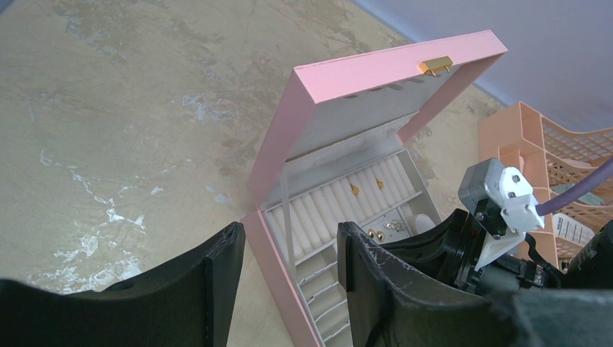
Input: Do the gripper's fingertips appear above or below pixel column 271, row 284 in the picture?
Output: above
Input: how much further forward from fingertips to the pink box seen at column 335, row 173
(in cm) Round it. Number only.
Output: 17
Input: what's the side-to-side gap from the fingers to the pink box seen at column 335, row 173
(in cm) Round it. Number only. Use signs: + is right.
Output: +4
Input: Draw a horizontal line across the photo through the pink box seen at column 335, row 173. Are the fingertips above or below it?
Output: below
